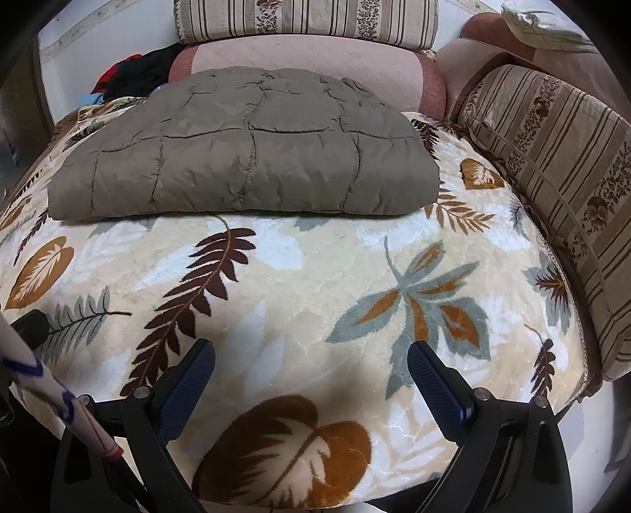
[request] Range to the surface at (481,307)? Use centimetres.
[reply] Around 19.6 cm.
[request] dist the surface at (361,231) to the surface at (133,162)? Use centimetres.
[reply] Around 25.8 cm.
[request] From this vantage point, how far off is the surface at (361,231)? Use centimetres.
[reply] Around 25.4 cm.
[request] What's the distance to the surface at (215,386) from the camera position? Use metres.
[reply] Around 0.148 m.
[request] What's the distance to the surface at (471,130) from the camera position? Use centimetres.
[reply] Around 44.1 cm.
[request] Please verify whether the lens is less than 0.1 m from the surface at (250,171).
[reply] No.
